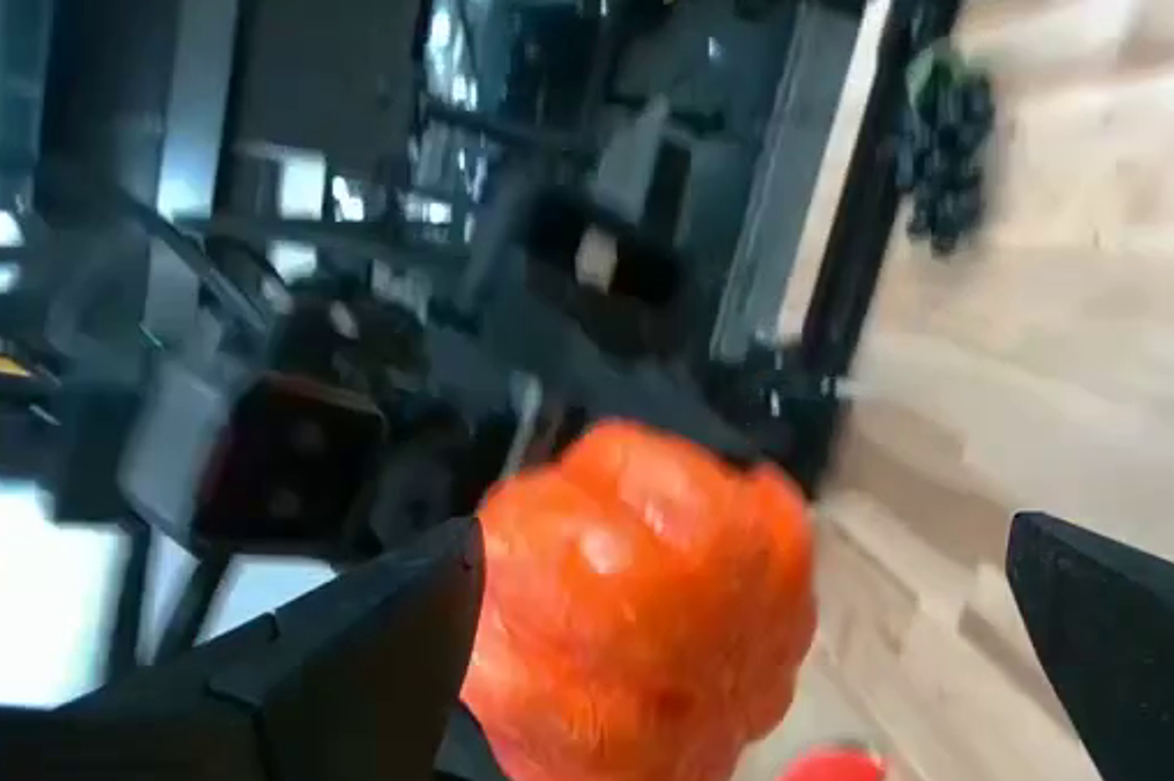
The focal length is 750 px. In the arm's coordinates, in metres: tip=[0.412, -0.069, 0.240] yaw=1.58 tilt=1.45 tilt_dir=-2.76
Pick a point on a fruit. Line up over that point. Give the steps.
Fruit: at (636, 613)
Where the gripper would land: right of the picture
Error right in the picture ≈ -0.037 m
Error up in the picture ≈ 0.008 m
Picture right, in the arm's axes = (cos(yaw), sin(yaw)) = (cos(1.58), sin(1.58)) = (-0.009, 1.000)
Picture up, in the arm's axes = (-sin(yaw), cos(yaw)) = (-1.000, -0.009)
Move = error right · picture right + error up · picture up = -0.037 · (-0.009, 1.000) + 0.008 · (-1.000, -0.009) = (-0.008, -0.037) m
Target = tip + move = (0.412, -0.069) + (-0.008, -0.037) = (0.404, -0.106) m
Length of the move = √((-0.008)² + (-0.037)²) = 0.038 m
Lined up before the move (within 0.02 m)? 0.038 ≥ 0.02, so no
